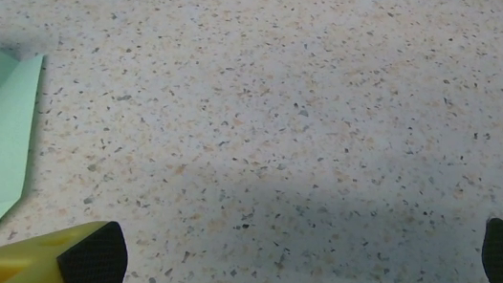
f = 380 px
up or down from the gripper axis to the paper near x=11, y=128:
Down.
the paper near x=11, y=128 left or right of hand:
Left.
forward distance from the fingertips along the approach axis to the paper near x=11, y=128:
10.0 centimeters.
